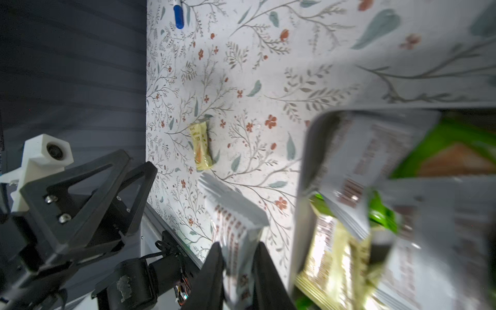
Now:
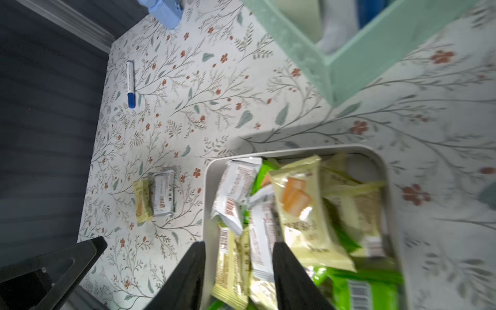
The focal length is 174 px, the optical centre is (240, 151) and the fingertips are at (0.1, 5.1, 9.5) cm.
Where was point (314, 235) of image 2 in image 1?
out of view
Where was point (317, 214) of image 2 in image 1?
out of view
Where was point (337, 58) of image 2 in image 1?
out of view
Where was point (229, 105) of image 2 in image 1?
[343, 3]
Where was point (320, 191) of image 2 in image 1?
out of view
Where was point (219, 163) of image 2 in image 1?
[330, 114]
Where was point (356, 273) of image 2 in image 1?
out of view
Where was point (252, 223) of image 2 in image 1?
[406, 237]
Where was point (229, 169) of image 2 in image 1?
[350, 127]
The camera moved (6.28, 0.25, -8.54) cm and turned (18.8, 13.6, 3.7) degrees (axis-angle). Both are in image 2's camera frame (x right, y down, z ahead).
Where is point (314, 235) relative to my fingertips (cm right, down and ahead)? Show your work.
In image 1: out of view, so can't triangulate
Estimated depth ≈ 14.3 cm
Right of the camera ≈ 6.2 cm
Down from the camera ≈ 6.4 cm
Offset = (right, down, depth) - fingertips = (6.2, 6.4, 14.3) - (0.1, 5.1, 9.5) = (6.1, 1.3, 4.8) cm
Between the fingers? no
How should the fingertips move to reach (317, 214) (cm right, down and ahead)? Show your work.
In image 1: out of view, so can't triangulate
Estimated depth ≈ 14.2 cm
Right of the camera ≈ 6.4 cm
Down from the camera ≈ 4.8 cm
Offset = (right, down, depth) - fingertips = (6.4, 4.8, 14.2) - (0.1, 5.1, 9.5) = (6.3, -0.3, 4.7) cm
Between the fingers? no
